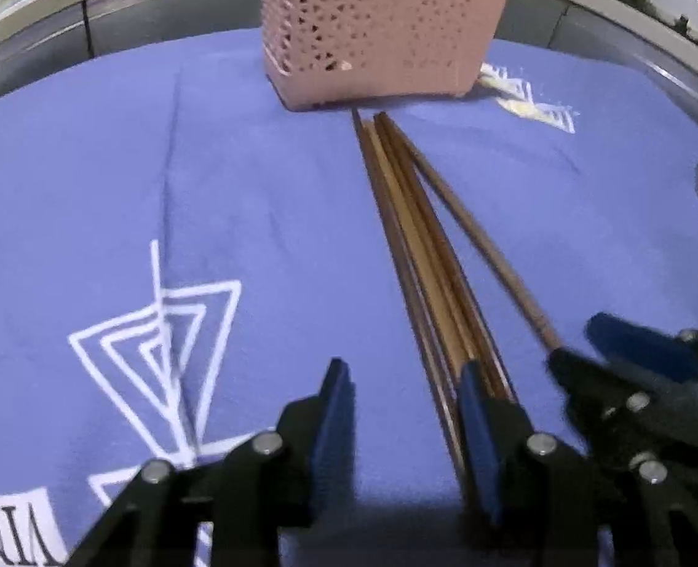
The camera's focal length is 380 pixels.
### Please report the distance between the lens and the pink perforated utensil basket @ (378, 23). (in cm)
19

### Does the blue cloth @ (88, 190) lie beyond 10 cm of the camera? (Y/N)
Y

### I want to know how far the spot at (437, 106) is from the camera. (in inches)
10

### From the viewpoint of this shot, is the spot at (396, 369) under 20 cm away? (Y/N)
Y

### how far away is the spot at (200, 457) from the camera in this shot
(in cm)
11

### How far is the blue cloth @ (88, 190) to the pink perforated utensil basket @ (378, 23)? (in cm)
20

